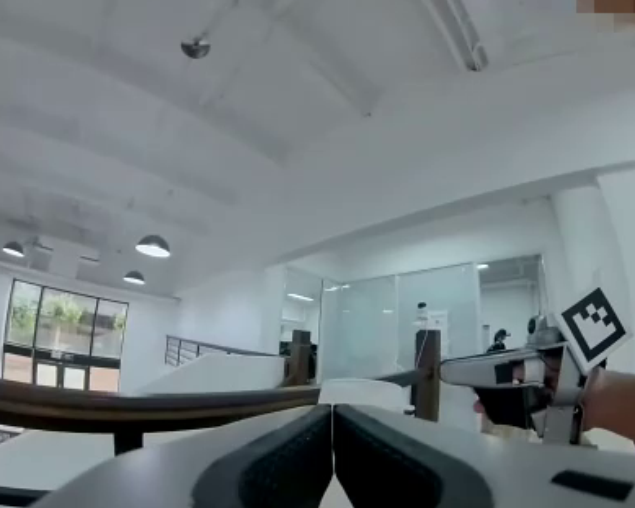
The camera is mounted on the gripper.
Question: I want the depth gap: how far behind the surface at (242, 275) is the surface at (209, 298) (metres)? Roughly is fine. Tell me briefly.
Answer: Something like 0.7 m.

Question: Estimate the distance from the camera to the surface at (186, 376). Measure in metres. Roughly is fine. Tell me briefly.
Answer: 1.7 m, roughly.

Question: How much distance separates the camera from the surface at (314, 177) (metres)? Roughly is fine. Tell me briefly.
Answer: Approximately 2.7 m.

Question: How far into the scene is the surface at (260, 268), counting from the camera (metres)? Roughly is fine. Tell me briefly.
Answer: 3.4 m, roughly.

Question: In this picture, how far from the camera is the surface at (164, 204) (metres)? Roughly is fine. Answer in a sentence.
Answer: It's 4.0 m away.

